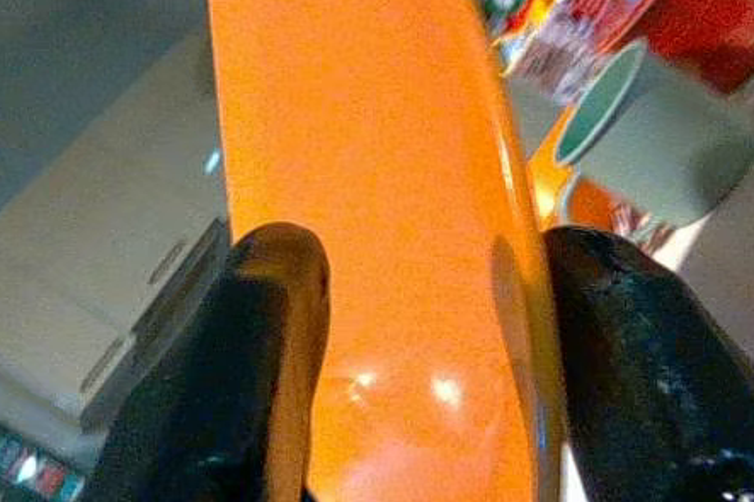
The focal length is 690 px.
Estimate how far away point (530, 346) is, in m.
0.076
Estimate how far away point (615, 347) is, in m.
0.068
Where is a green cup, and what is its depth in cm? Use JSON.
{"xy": [651, 133], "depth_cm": 35.1}
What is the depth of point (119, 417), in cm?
6.5
